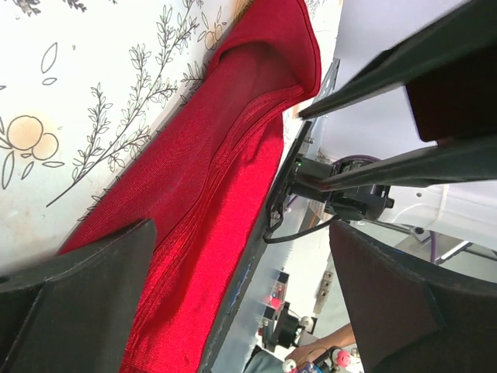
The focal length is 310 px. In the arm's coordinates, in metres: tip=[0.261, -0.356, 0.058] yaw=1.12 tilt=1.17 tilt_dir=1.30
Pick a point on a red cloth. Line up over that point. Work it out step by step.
Red cloth: at (200, 180)
Spot straight below the gripper: (174, 204)
Gap right in the image ≈ 0.025 m
Gap up in the image ≈ -0.001 m
Image right, in the arm's axes = (cos(yaw), sin(yaw)) = (cos(1.12), sin(1.12)) = (0.436, 0.900)
Image up, in the arm's axes = (-sin(yaw), cos(yaw)) = (-0.900, 0.436)
Move = gap right × image right + gap up × image up = 0.025 × (0.436, 0.900) + (-0.001) × (-0.900, 0.436) = (0.012, 0.022) m
Target = tip + move = (0.261, -0.356) + (0.012, 0.022) = (0.273, -0.334) m
Length of the move = √(0.012² + 0.022²) = 0.025 m
Lined up before moving (within 0.02 m)? 0.025 ≥ 0.02, so no
